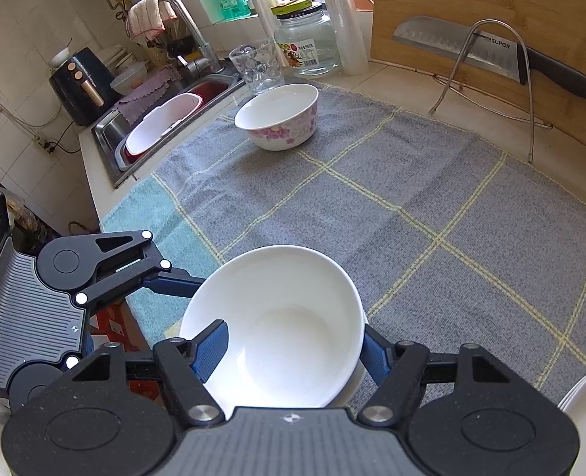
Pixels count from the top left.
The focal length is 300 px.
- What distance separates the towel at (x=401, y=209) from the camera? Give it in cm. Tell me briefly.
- Roughly 26.5 centimeters.
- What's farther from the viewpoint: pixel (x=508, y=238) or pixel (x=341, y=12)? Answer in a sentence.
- My answer is pixel (x=341, y=12).
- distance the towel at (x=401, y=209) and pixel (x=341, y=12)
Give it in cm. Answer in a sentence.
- It comes to 34.7 centimeters.
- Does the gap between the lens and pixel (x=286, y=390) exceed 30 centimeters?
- No.
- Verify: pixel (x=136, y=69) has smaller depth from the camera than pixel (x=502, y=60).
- No.
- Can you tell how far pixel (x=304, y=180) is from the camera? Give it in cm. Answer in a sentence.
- I'd say 32.8 centimeters.
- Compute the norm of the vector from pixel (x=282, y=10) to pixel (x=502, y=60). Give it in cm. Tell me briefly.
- About 34.8 centimeters, straight-line.
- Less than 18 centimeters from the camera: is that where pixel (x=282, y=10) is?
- No.
